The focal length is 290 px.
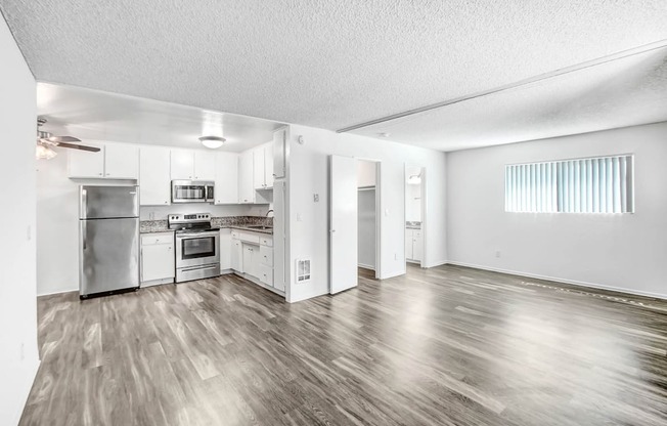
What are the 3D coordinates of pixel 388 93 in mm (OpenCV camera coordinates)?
(575, -1252, 3088)

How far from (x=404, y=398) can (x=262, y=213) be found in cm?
505

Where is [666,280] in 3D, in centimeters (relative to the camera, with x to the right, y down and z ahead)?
(474, 95, 418)

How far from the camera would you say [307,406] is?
205cm

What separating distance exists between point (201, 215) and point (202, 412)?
4.69 m

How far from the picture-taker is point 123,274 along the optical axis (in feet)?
15.7

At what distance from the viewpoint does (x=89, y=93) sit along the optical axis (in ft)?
9.59

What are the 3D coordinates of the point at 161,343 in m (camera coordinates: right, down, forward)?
(-1.75, 1.33, 2.99)

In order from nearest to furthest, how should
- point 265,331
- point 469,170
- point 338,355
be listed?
point 338,355, point 265,331, point 469,170

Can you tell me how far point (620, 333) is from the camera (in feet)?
10.3

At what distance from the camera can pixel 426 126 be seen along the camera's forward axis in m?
4.44

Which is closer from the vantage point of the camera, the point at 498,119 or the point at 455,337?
the point at 455,337

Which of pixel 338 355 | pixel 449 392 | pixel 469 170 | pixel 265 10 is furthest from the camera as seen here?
pixel 469 170

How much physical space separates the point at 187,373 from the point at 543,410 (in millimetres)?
2680

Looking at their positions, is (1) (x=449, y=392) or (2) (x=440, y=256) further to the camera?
(2) (x=440, y=256)

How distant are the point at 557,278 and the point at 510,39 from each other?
478 cm

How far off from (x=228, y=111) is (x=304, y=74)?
4.64ft

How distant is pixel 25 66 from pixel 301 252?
3265 millimetres

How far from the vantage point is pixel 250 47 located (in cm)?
212

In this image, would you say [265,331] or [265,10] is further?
[265,331]

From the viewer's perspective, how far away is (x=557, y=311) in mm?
3748

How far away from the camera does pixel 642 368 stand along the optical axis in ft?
8.09

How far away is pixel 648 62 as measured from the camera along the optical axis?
7.89ft
